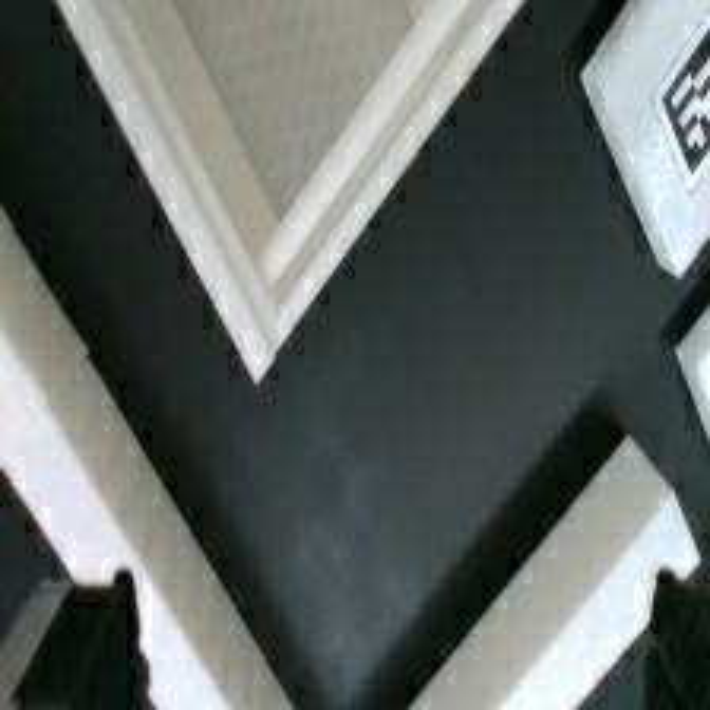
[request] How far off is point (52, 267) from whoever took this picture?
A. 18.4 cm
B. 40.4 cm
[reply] A
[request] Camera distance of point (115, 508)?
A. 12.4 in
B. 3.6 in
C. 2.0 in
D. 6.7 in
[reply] D
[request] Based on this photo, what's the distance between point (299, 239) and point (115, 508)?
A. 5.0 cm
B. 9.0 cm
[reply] B
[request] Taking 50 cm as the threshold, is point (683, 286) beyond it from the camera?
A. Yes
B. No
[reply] B
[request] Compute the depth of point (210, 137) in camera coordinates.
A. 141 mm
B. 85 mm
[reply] A
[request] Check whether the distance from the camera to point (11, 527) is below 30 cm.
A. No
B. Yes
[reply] B
